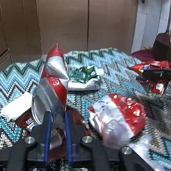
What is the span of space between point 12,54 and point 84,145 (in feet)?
2.32

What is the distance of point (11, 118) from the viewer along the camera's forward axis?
200mm

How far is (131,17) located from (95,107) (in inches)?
44.15

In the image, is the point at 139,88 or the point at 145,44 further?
the point at 145,44

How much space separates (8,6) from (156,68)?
2.262 feet

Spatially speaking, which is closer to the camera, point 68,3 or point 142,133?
point 142,133

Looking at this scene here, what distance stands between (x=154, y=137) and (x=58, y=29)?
44.16 inches

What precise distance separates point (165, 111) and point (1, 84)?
15.92 inches

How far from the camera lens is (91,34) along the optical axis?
44.64 inches

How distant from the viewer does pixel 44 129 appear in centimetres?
8.5

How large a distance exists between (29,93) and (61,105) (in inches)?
6.11

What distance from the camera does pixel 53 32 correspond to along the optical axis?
1.09 meters

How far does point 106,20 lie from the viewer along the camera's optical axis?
105.6cm

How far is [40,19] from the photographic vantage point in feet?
3.28

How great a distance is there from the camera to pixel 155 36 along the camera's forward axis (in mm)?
953

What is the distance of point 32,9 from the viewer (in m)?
0.83

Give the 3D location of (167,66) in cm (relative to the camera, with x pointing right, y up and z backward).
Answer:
(16.6, 3.4, -22.0)

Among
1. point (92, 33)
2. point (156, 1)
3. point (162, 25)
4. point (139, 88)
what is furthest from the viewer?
point (92, 33)

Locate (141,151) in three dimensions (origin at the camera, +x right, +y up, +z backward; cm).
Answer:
(8.2, -9.0, -15.3)

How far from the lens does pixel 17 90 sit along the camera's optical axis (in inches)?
10.49

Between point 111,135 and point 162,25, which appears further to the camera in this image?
point 162,25

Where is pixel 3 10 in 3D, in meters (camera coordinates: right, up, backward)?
(-0.373, 0.364, -0.448)

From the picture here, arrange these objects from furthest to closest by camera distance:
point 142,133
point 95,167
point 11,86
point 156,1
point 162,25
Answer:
1. point 162,25
2. point 156,1
3. point 11,86
4. point 142,133
5. point 95,167
